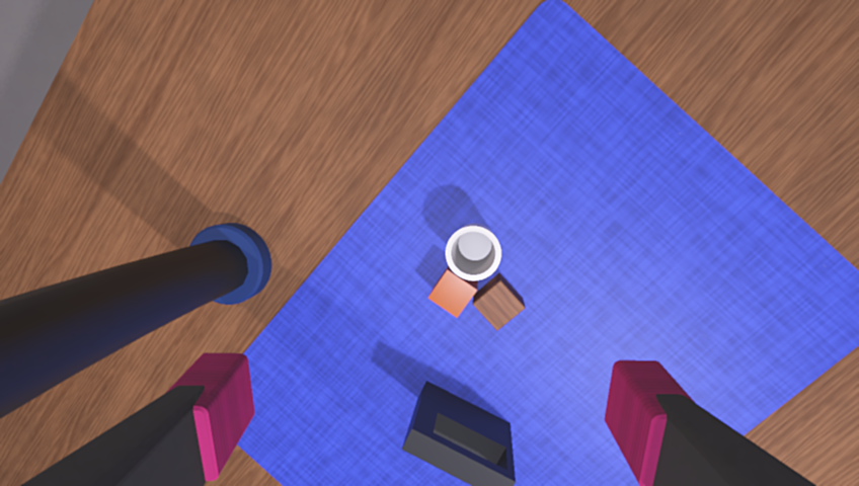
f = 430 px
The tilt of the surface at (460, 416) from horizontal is 90 deg.
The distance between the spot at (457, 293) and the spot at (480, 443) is 6.1 in.
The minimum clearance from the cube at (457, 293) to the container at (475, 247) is 0.3 in.
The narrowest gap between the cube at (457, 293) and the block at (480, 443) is 3.7 in.
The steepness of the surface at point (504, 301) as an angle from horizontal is 0 deg.
